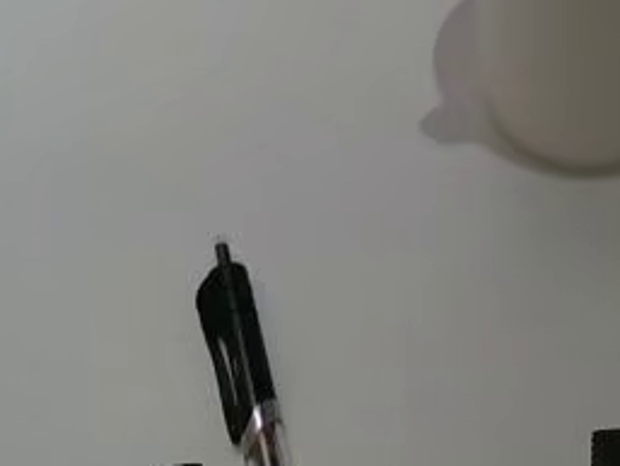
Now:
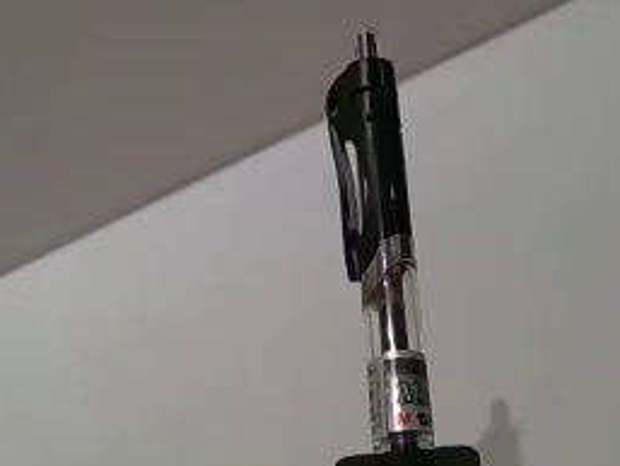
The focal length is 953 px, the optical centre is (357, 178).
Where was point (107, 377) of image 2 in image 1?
out of view
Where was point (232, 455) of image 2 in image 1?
out of view
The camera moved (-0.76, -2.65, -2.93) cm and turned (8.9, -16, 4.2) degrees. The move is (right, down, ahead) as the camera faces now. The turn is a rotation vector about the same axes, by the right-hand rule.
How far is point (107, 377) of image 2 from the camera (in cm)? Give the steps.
Match in image 1: out of view, so can't triangulate
Depth by eye: about 40.4 cm
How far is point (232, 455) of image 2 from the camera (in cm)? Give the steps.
Match in image 1: out of view, so can't triangulate
Depth by eye: about 37.3 cm
